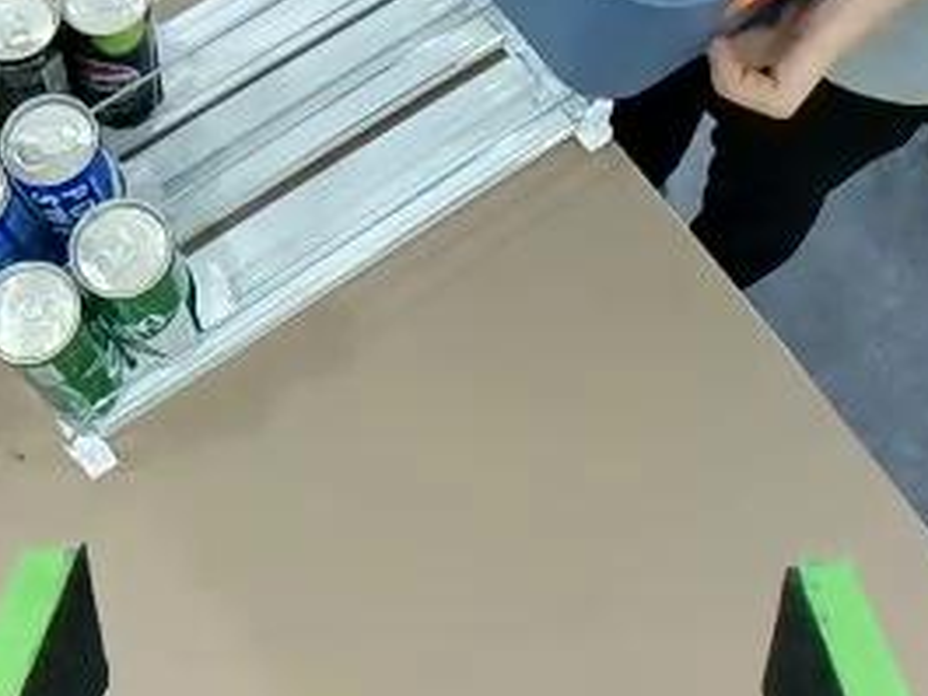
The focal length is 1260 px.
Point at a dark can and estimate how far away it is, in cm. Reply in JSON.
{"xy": [110, 43], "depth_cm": 67.3}
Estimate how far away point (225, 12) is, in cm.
80.6
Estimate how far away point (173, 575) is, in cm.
68.3
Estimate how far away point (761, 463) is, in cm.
71.2
